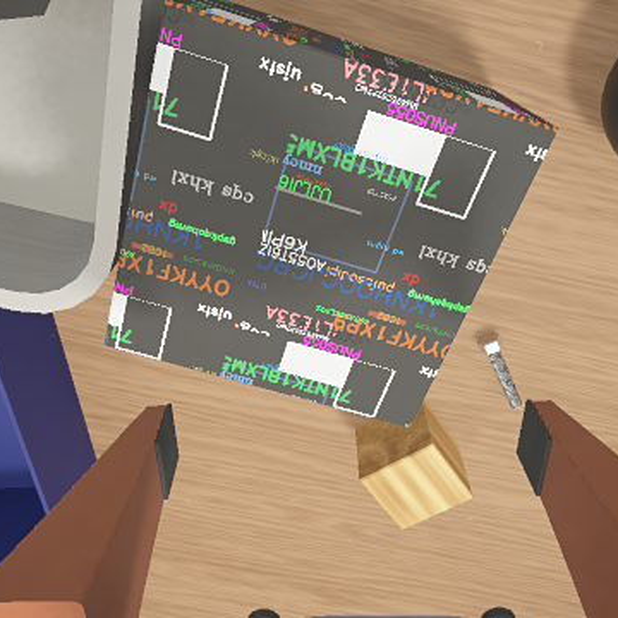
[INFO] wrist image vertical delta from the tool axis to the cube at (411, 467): Down by 8.9 centimetres.
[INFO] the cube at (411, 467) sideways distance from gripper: Right by 3.8 centimetres.
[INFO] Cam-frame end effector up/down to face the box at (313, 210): Up.
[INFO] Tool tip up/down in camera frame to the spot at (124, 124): Up.
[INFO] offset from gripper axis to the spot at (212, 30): Left by 3.6 centimetres and up by 9.1 centimetres.
